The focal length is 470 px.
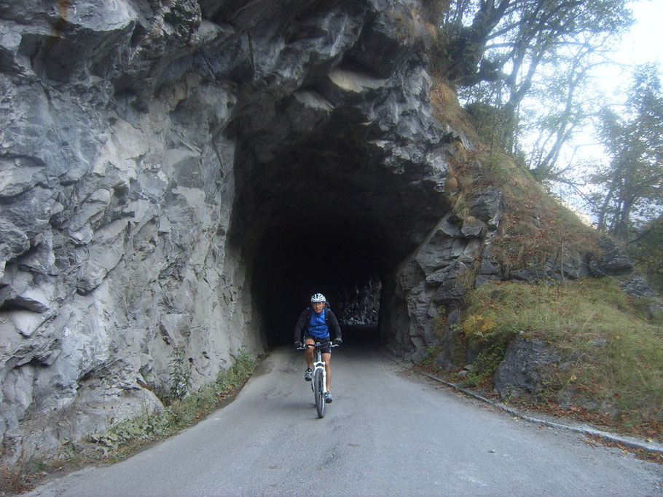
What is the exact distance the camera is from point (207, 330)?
10.0 m

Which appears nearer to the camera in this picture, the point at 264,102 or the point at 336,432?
the point at 336,432

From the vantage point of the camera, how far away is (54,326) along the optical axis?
532 centimetres

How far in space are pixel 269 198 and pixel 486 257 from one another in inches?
256

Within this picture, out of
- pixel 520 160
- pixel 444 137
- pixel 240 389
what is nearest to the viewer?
pixel 240 389

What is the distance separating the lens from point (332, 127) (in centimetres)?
1186

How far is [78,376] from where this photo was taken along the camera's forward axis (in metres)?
5.52

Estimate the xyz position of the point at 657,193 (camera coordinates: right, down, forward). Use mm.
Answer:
(10100, -1693, 14461)

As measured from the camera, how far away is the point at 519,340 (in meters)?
8.47

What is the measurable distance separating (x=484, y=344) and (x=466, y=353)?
2.92ft

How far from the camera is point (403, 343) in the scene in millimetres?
14805

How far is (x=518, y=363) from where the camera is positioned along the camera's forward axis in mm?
8188

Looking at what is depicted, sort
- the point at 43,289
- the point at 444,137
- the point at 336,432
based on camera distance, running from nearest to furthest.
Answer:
the point at 43,289, the point at 336,432, the point at 444,137

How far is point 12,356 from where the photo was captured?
4691mm

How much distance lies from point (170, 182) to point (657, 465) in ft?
25.5

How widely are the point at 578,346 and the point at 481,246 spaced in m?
5.59

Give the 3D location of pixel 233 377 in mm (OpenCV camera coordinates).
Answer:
(-2214, 2914, 10547)

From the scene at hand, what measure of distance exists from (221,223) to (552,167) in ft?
49.1

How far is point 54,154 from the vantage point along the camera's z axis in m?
5.16

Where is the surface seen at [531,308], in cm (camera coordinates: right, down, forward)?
(420, 127, 981)

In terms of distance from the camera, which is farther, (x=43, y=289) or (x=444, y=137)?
(x=444, y=137)

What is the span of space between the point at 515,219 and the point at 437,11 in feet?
21.9

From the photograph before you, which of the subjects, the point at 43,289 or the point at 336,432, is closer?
the point at 43,289
